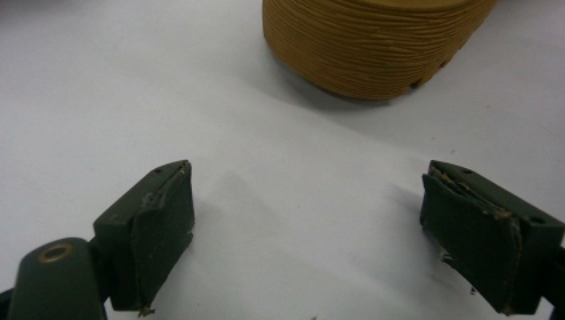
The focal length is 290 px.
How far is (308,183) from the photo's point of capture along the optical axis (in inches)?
4.35

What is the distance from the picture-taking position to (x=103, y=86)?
0.14 meters

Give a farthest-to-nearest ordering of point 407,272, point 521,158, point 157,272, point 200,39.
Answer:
point 200,39 → point 521,158 → point 407,272 → point 157,272

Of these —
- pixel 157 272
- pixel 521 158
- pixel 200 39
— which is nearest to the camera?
pixel 157 272

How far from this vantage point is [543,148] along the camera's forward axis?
117 millimetres

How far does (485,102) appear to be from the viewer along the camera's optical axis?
0.424 ft

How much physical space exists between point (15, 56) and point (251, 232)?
0.15m

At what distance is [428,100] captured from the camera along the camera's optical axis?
130 millimetres

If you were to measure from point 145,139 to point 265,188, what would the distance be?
55 mm

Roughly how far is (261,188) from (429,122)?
3.06 inches

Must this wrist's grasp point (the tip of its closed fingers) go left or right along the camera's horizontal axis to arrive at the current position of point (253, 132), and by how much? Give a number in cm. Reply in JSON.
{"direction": "left", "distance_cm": 2.1}

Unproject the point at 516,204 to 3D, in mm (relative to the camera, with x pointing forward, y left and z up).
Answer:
(64, -52, -10)

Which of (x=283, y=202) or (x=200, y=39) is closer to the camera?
(x=283, y=202)

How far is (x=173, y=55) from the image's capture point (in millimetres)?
144

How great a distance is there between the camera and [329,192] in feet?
0.36

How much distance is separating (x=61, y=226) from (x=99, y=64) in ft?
0.27

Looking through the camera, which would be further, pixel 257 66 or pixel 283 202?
pixel 257 66

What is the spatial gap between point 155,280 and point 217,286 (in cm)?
2.8

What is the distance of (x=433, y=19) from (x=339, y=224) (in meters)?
0.08

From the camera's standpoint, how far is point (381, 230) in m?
0.10

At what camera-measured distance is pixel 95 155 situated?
117 millimetres

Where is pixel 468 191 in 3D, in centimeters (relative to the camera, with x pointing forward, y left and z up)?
(7.2, -4.7, -0.8)

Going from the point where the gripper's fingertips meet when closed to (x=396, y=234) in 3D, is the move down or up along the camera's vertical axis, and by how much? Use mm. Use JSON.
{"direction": "down", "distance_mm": 18}

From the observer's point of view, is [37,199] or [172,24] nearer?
[37,199]

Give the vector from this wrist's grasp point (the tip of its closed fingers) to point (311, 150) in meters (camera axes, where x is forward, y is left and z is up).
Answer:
(0.005, -0.003, 0.012)

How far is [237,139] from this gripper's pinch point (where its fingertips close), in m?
0.03

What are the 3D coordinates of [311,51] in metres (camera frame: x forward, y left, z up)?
(0.112, -0.012, 0.042)
